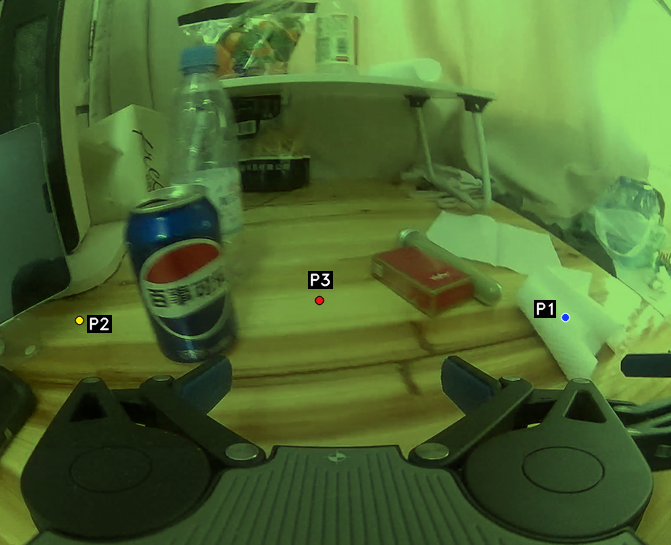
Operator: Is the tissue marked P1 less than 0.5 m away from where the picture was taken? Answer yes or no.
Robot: Yes.
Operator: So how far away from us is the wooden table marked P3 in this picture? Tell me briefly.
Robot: Looking through the camera, the wooden table marked P3 is about 0.28 m away.
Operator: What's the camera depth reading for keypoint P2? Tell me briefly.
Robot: The range from the camera to keypoint P2 is 0.24 m.
